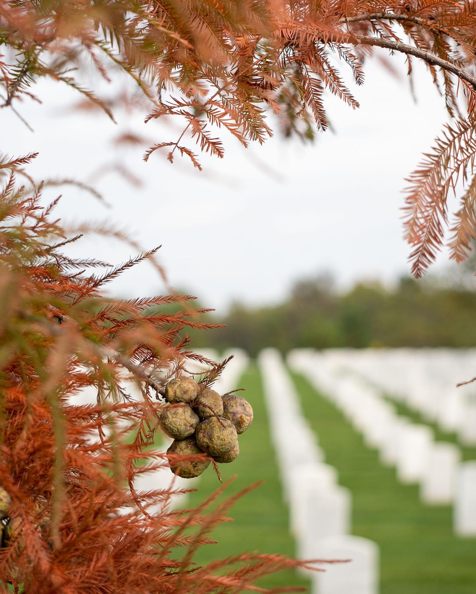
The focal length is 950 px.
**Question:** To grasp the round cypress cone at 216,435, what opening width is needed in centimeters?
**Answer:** 2.5 cm

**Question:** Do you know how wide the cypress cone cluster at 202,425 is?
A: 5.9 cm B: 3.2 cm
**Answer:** A: 5.9 cm

